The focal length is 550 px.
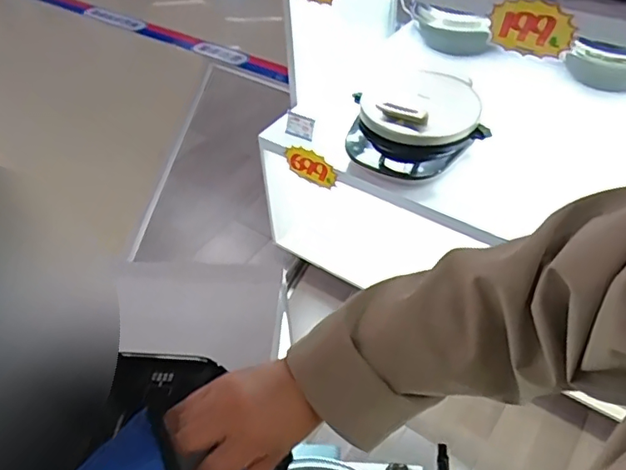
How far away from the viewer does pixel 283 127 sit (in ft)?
5.005

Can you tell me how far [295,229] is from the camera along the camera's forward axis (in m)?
1.691

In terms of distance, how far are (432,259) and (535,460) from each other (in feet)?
1.883

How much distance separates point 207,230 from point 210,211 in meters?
0.072

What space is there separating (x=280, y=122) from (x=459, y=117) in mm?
487

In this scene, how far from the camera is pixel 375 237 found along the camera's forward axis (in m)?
1.530

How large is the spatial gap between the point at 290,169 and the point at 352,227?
0.789ft

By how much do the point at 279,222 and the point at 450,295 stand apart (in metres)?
1.355

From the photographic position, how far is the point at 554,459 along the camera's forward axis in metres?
1.395

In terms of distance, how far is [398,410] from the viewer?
16.23 inches

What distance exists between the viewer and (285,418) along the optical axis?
1.310ft

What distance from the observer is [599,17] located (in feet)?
3.368

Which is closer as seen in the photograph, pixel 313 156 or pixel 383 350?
pixel 383 350

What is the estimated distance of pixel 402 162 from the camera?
4.359ft

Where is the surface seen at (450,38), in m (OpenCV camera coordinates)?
(0.443, -0.630, 1.758)

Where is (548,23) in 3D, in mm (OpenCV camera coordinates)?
(463, -415, 1076)

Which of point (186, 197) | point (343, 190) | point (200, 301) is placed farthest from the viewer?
point (186, 197)

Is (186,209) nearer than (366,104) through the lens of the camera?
No

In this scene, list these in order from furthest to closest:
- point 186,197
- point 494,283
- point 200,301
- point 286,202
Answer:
point 186,197 > point 286,202 > point 200,301 > point 494,283

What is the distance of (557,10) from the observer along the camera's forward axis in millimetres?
1064

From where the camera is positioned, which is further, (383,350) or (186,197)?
(186,197)

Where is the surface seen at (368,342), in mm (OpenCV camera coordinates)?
(41, 80, 408)

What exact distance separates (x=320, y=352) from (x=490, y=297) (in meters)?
0.130
